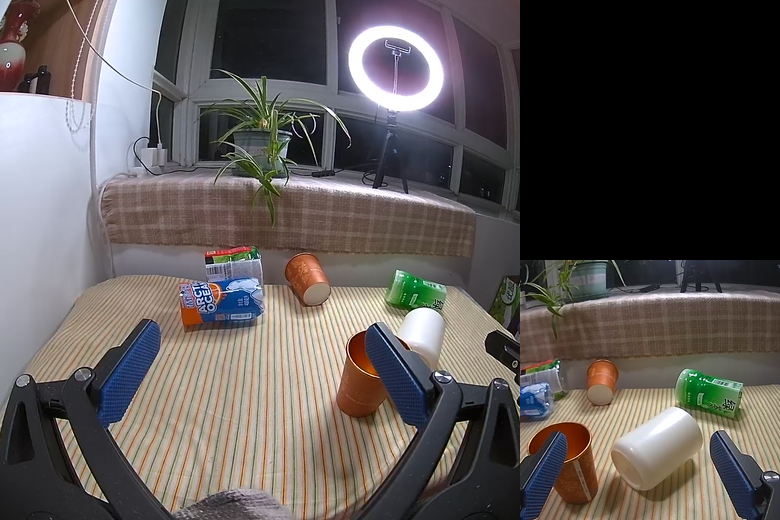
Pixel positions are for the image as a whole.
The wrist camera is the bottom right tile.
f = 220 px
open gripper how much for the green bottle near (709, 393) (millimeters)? 63 mm.
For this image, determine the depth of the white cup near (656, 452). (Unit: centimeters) 21.9 cm.
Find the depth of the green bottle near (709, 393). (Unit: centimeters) 35.4 cm.
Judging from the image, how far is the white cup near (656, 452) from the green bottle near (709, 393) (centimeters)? 17.6 cm.
